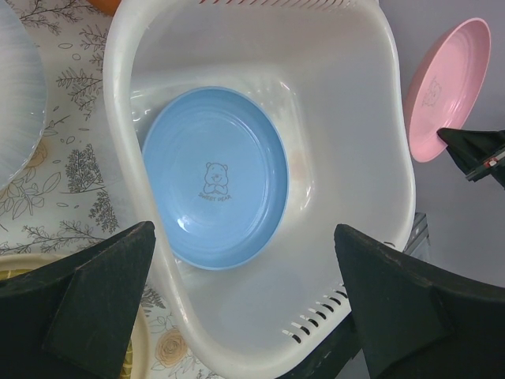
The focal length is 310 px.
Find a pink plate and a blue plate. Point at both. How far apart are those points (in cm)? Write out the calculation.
Pink plate: at (446, 84), depth ≈ 46.8 cm
Blue plate: at (215, 157), depth ≈ 35.5 cm
Offset in the image plane ≈ 36.4 cm
Depth offset = 46.8 − 35.5 = 11.3 cm
Straight-line distance = √(offset in the image plane² + depth offset²) = √(36.4² + 11.3²) = 38.1 cm
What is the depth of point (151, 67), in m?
0.30
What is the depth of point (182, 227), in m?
0.33
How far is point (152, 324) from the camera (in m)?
0.32
